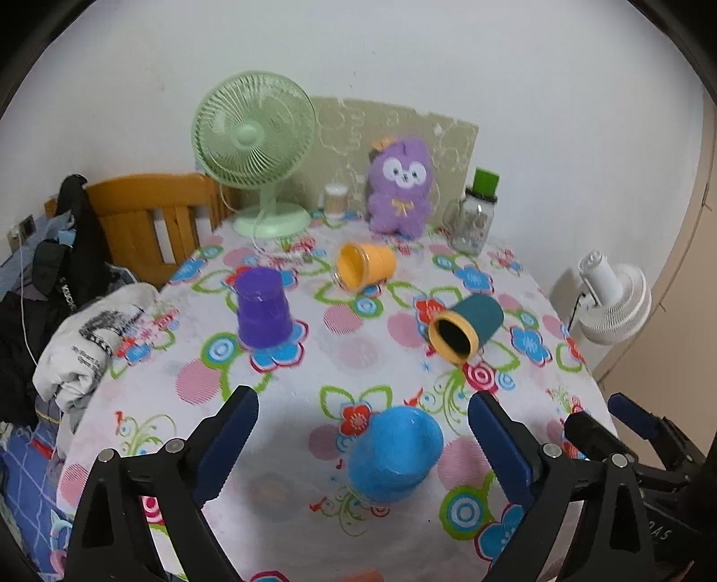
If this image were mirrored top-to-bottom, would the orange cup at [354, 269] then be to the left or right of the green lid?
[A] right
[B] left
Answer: B
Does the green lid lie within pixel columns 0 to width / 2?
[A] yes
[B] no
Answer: B
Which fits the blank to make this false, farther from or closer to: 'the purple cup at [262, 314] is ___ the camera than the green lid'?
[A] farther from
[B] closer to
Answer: A
